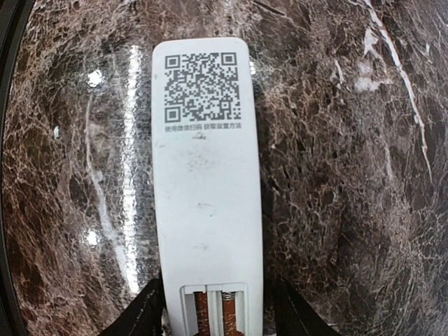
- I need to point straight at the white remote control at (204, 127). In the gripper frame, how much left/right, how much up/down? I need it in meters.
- 0.005 m to the left, then 0.066 m up
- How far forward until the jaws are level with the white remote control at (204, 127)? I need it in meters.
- 0.013 m
